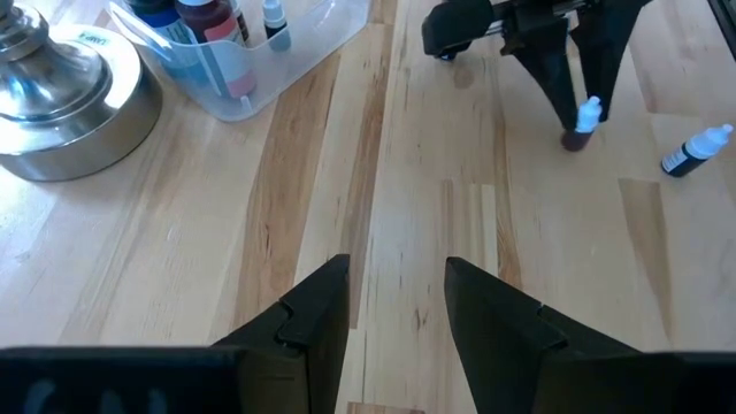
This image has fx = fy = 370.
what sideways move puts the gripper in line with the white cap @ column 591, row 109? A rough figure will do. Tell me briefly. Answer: Estimate: 14 cm right.
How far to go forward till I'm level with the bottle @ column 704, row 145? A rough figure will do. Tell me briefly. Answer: 16 cm.
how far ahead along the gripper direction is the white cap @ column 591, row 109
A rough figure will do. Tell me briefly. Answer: 17 cm forward.
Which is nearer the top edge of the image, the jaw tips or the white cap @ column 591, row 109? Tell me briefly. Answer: The white cap @ column 591, row 109 is nearer the top of the image than the jaw tips.
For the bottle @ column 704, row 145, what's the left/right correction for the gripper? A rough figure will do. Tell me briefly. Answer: For the bottle @ column 704, row 145: 22 cm right.
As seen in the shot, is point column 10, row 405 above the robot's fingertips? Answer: No.
